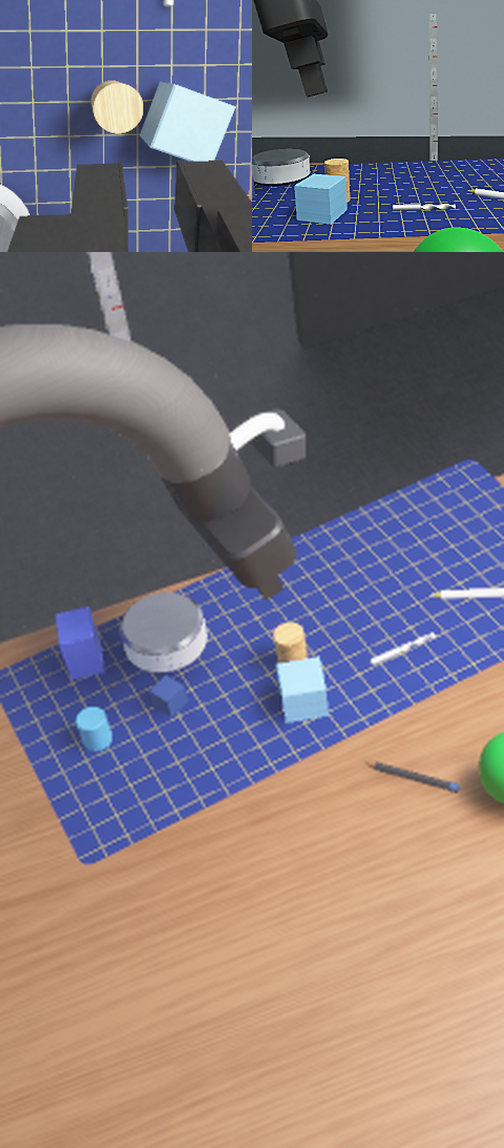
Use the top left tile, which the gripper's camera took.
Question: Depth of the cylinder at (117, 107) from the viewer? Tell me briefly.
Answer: The camera is separated from the cylinder at (117, 107) by 19.7 centimetres.

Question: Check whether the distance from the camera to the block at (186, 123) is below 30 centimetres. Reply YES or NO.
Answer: YES

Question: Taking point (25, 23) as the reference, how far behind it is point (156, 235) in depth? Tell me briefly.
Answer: Compared with point (25, 23), point (156, 235) is farther from the lens by 3.7 centimetres.

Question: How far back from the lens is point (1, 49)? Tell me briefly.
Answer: Measured from the camera, point (1, 49) is 23.0 centimetres away.

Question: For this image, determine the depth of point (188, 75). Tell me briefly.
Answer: Looking through the camera, point (188, 75) is about 24.9 centimetres away.

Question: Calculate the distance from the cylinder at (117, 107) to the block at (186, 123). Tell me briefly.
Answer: The distance separating the cylinder at (117, 107) and the block at (186, 123) is roughly 4.5 centimetres.

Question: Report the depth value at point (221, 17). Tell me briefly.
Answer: Relative to the camera, point (221, 17) sits at a depth of 24.5 centimetres.

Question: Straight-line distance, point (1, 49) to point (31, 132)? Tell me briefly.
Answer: The straight-line distance between point (1, 49) and point (31, 132) is 6.1 centimetres.

